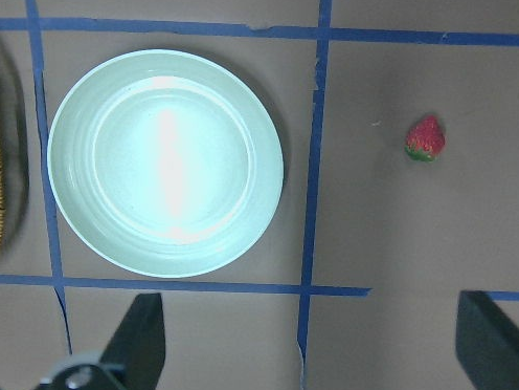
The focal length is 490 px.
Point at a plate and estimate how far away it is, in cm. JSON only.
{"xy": [164, 152], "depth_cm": 42.3}
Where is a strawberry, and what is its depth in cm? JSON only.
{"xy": [425, 142], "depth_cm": 40.1}
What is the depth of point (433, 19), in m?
0.397
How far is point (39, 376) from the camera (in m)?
0.502
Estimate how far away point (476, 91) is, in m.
0.415
